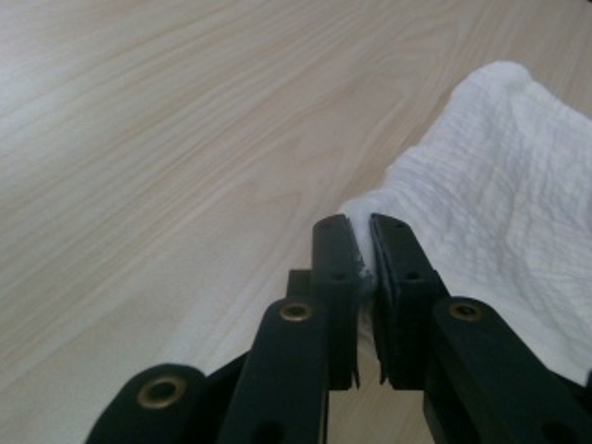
Question: depth from camera for the spot at pixel (95, 154)
[a] 193 millimetres [b] 107 millimetres
Answer: [a] 193 millimetres

Question: The spot at pixel (106, 24) closer than 130 millimetres to the lens?
[a] Yes [b] No
Answer: [b] No

Question: Depth estimate for the spot at pixel (178, 17), please.
[a] 460 millimetres [b] 263 millimetres
Answer: [b] 263 millimetres

Question: Which is more close to camera, the spot at pixel (13, 95) or the spot at pixel (198, 317)?
[a] the spot at pixel (13, 95) [b] the spot at pixel (198, 317)
Answer: [b] the spot at pixel (198, 317)

Question: Estimate the camera's range to the spot at pixel (293, 128).
[a] 225 millimetres [b] 416 millimetres
Answer: [a] 225 millimetres

